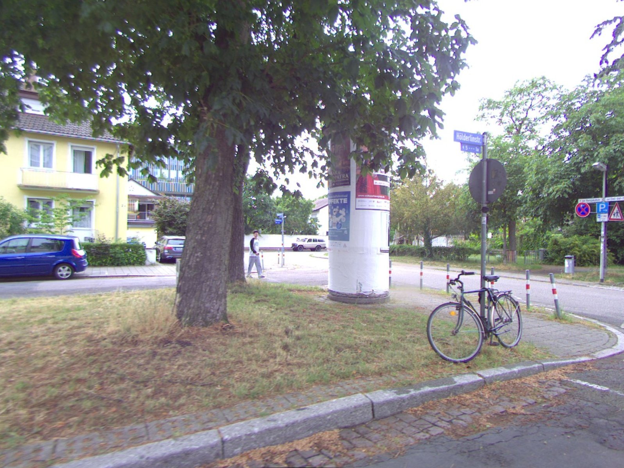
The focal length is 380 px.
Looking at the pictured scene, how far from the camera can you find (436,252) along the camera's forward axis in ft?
92.5

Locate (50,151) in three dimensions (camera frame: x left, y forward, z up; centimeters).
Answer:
(1448, 2094, 436)

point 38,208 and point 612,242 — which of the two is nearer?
point 38,208

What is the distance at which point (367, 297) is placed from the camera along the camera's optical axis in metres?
8.19

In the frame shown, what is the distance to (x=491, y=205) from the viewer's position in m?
22.6

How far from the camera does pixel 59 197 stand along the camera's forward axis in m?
19.5

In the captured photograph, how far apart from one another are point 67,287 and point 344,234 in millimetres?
6591

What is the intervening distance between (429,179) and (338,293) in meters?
20.2

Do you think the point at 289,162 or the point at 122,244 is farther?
the point at 122,244

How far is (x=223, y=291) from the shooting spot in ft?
25.1

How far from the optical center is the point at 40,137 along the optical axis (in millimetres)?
20654

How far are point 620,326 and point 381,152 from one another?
508 centimetres

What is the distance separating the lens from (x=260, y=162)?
722 centimetres

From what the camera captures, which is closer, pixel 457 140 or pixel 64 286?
pixel 457 140

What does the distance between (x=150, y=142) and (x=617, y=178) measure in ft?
66.8

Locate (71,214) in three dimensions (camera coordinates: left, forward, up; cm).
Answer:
(1224, 1923, 97)

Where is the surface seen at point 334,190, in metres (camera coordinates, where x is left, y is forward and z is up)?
(-0.49, 8.53, 0.93)

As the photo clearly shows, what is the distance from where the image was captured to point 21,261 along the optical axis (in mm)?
13573

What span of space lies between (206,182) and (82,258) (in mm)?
12164

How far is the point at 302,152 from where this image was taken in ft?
24.6

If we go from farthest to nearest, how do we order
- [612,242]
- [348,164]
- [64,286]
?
[612,242], [64,286], [348,164]

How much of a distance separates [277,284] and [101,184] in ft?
58.8

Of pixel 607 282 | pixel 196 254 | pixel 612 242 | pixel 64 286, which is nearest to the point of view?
pixel 196 254
